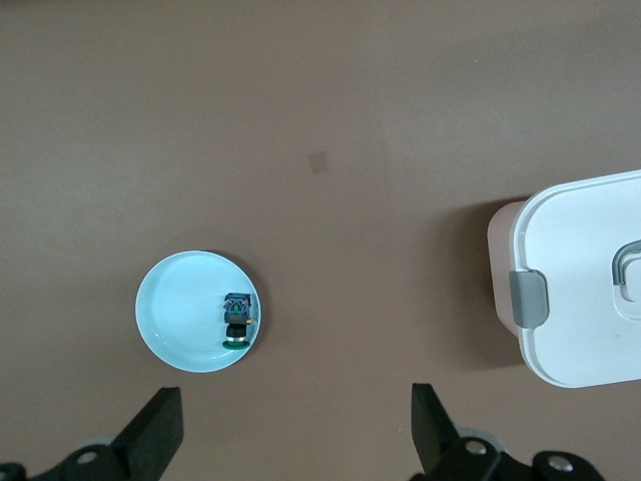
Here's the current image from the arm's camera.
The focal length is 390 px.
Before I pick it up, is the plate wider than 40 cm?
no
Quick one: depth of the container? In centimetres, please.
42.1 cm
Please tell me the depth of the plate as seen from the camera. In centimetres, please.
58.4 cm
